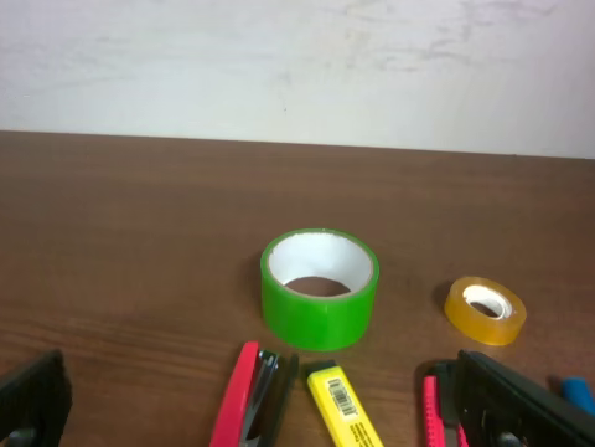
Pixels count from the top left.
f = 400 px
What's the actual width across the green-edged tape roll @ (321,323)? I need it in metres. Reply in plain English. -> Around 0.080 m across.
